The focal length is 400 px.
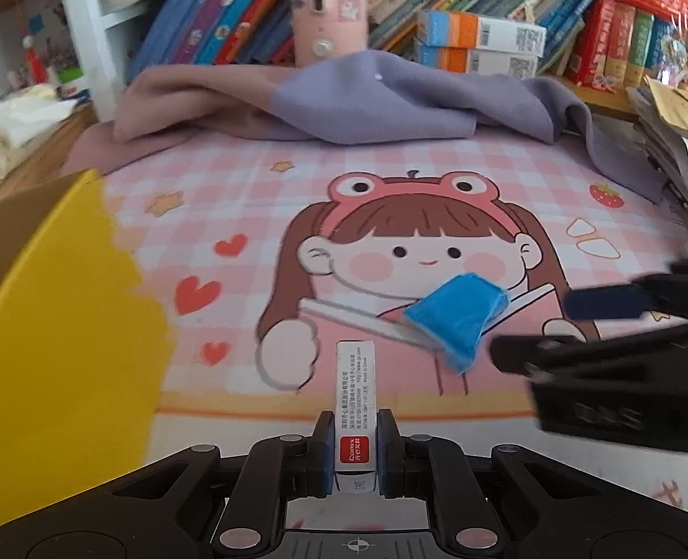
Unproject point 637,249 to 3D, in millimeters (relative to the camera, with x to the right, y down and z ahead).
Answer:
(240, -31, 269)

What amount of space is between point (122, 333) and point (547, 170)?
1.220ft

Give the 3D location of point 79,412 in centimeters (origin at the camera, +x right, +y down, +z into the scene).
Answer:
(-10.7, 5.0, 13.0)

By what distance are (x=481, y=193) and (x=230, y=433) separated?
10.27 inches

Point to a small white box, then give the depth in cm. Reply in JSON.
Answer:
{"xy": [355, 398], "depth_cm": 13.4}

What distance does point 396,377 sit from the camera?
0.20 meters

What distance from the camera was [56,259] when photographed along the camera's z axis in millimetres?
123

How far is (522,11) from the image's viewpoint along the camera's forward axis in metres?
0.39

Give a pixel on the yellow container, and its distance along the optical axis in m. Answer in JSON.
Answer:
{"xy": [61, 327], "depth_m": 0.125}

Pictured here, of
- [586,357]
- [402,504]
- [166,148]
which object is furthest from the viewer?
[166,148]

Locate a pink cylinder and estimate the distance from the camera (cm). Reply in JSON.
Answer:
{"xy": [328, 3], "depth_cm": 35.2}

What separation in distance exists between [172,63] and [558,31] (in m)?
0.52

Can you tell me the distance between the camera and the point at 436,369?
0.674 feet

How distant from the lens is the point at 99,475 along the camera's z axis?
13.5 centimetres

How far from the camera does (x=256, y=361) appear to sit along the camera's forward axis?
0.21 metres

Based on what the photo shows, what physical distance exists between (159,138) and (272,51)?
194 mm

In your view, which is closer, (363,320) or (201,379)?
(201,379)

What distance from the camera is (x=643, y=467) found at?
0.501 feet

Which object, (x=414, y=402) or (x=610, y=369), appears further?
(x=414, y=402)

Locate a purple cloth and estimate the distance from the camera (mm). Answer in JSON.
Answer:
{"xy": [358, 105], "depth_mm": 347}

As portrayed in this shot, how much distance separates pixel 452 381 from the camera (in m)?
0.20

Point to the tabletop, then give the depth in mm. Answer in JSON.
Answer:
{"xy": [467, 176], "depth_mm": 335}
